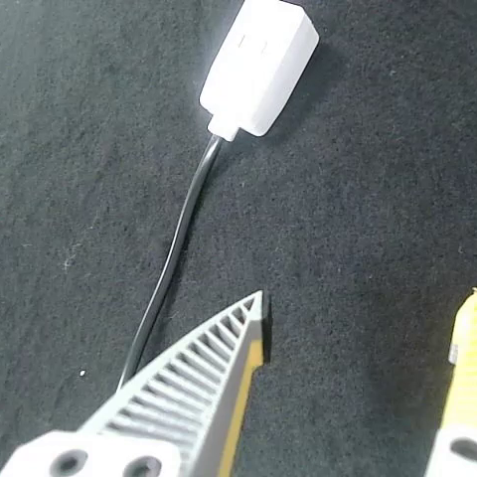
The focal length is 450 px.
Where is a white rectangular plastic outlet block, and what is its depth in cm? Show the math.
Pixel: (269, 45)
Edges: (220, 51), (292, 88)
Size in pixels = √((292 − 220)² + (88 − 51)²) = 81 px
Actual size ≈ 3.3 cm
Depth = focal length × actual size / size in pixels = 450 × 3.3 / 81 = 18.3 cm
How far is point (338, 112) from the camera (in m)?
0.184
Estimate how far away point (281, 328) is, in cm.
16.8
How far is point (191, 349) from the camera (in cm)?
10.4
